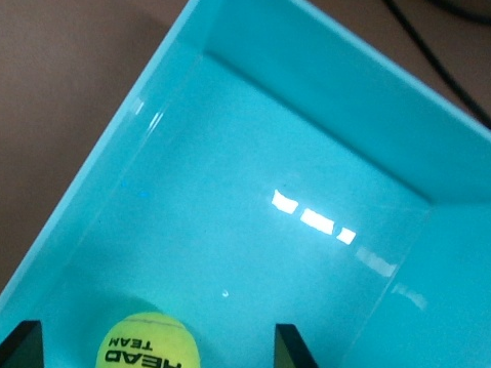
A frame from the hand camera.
Q: If the gripper moves 20cm in the direction it points, is it still short of the blue bin located at 308,134, or not?
A: no
Q: Is the blue bin located at 308,134 on the gripper's right or left side?
A: right
Q: In the hand cam, gripper up or down to aim squarely at the blue bin located at 308,134?
A: up
